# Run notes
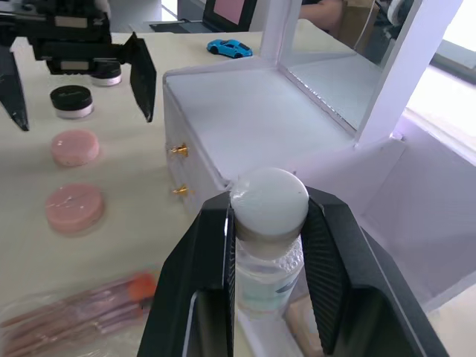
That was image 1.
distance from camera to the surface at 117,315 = 0.231 m
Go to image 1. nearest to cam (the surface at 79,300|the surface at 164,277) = the surface at 164,277
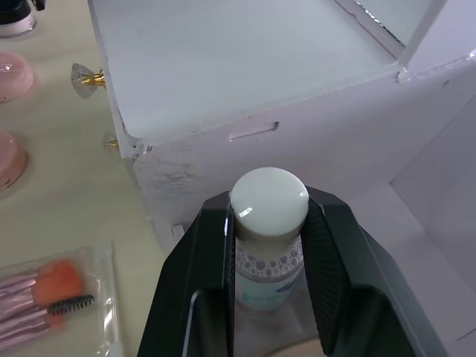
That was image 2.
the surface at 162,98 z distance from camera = 0.111 m
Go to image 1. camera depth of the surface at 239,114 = 0.258 m
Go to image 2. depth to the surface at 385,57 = 0.139 m
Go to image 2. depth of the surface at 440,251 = 0.199 m
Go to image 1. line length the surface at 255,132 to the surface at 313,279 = 0.174 m
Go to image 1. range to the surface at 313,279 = 0.078 m
